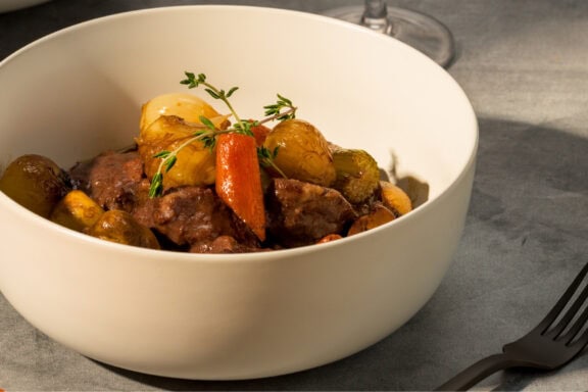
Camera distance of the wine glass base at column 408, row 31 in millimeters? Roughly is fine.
~852 mm.

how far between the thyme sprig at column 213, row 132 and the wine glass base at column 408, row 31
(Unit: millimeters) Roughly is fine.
~321 mm.

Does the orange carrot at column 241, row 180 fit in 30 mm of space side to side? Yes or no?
Yes.

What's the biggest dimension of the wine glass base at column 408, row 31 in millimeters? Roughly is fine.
~70 mm.

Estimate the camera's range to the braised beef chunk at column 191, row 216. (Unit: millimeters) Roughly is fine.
~544 mm.

